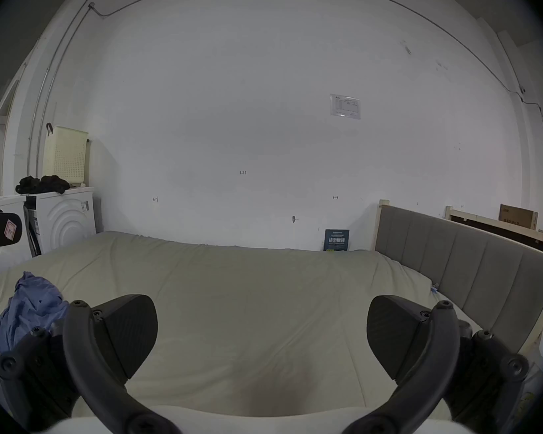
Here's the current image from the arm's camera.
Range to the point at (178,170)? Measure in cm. The z-distance from the camera to the point at (178,170) is 115.0 centimeters.
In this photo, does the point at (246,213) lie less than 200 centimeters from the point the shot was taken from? Yes.
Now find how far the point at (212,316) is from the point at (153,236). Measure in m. The point at (212,316) lies at a distance from the point at (153,236) of about 1.023 meters.
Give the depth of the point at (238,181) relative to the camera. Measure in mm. The distance between the lens and the point at (238,181) is 1170 millimeters.
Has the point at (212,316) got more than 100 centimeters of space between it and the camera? No.
